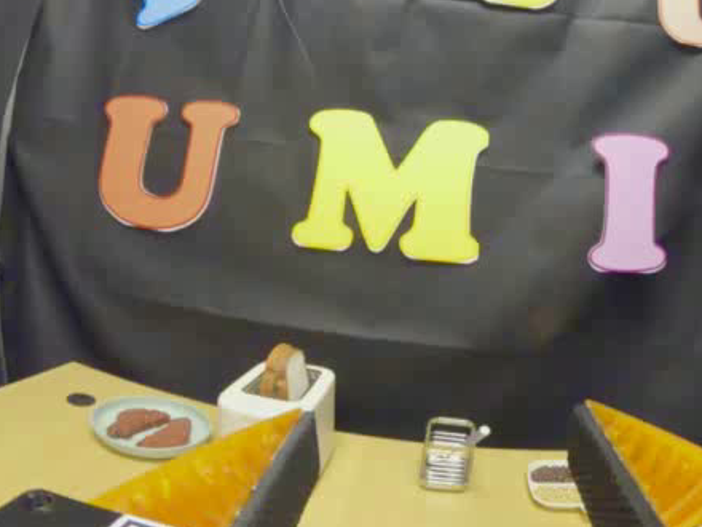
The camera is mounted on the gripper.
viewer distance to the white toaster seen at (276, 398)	691 millimeters
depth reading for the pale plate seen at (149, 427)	796 millimeters
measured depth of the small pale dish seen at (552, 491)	631 millimeters
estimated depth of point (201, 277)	1023 millimeters
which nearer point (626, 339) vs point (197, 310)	point (626, 339)
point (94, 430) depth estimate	733 millimeters
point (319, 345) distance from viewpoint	965 millimeters
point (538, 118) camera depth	914 millimeters
